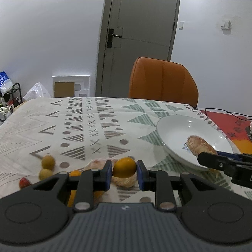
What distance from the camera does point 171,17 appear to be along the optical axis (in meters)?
1.343

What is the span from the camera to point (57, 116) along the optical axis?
37.1cm

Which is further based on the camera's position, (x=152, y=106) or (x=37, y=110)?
(x=152, y=106)

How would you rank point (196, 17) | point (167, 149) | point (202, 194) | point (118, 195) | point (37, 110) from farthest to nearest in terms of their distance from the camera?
point (196, 17)
point (37, 110)
point (167, 149)
point (118, 195)
point (202, 194)

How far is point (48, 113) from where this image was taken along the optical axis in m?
0.384

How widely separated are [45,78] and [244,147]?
1871mm

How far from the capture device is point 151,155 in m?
0.292

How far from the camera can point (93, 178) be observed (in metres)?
0.099

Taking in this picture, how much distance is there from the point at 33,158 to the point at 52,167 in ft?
0.164

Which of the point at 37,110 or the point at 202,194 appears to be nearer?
the point at 202,194

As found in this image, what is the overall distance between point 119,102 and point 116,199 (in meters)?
0.356

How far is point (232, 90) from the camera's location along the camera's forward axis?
2.731 feet

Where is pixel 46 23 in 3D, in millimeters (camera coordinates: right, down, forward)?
(-884, -1154, 1114)

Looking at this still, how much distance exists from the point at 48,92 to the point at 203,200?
1.842 meters

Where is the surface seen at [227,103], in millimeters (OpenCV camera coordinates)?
(772, -175, 888)

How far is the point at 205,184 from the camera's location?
0.252 ft

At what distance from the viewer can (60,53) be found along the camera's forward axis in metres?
1.360
